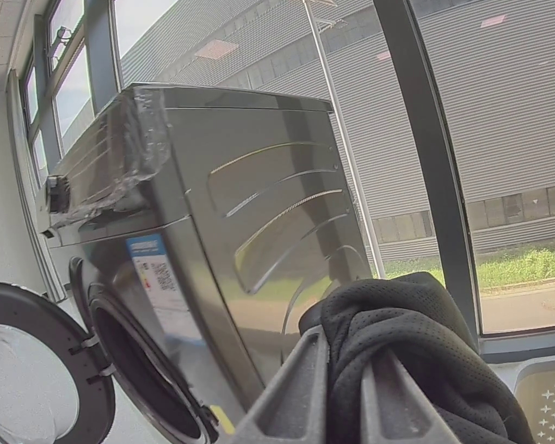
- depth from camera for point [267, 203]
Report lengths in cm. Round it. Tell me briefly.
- About 34 cm from the camera.
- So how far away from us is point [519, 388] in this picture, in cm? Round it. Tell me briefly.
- It's roughly 30 cm from the lens.
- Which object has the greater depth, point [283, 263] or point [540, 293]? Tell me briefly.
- Point [540, 293] is further away.
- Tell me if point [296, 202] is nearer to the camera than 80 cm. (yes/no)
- Yes
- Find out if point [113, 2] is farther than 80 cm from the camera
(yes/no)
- Yes
